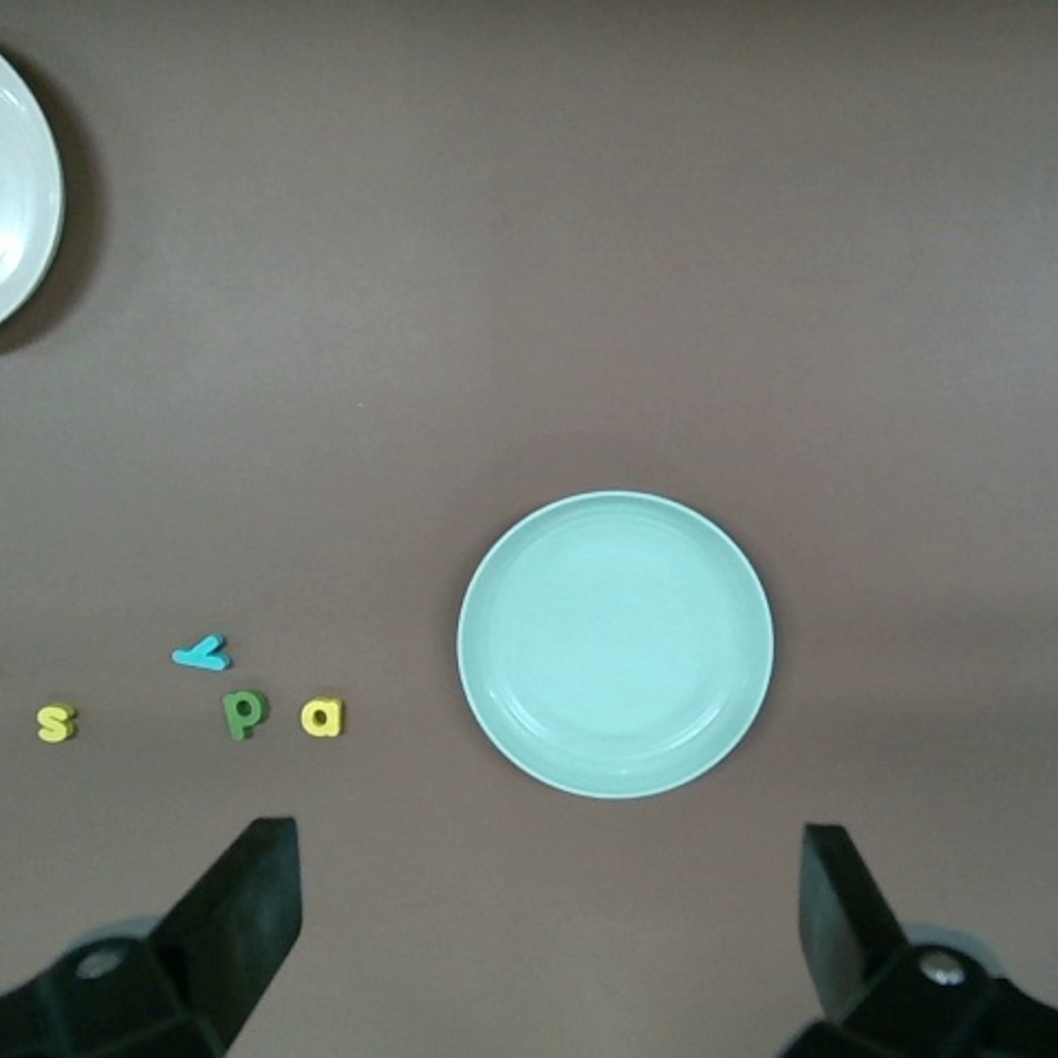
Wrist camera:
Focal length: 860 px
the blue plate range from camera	56 cm.
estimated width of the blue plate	20 cm.
